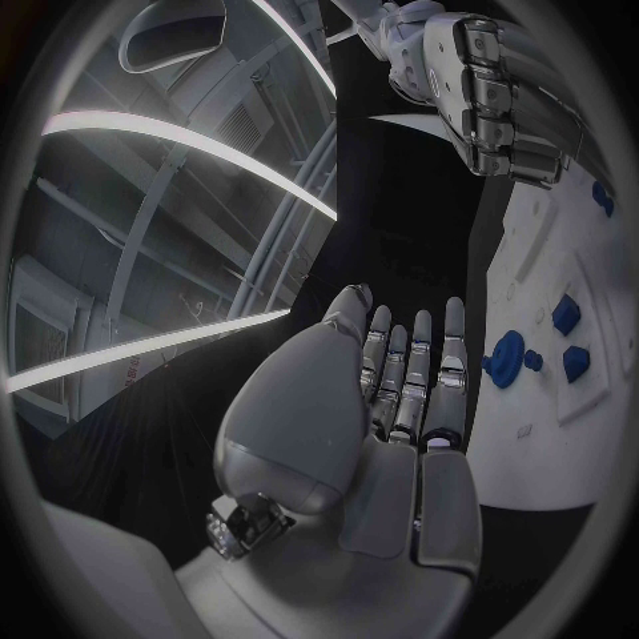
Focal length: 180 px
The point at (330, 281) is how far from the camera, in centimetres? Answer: Approximately 148.8 centimetres.
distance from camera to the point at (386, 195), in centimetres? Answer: It's about 120.5 centimetres away.
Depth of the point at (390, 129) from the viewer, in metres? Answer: 0.870 metres, roughly.
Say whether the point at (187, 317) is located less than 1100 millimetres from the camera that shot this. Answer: no
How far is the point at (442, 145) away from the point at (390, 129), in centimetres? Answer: Just about 33.9 centimetres.
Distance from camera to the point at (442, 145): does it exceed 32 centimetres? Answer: yes
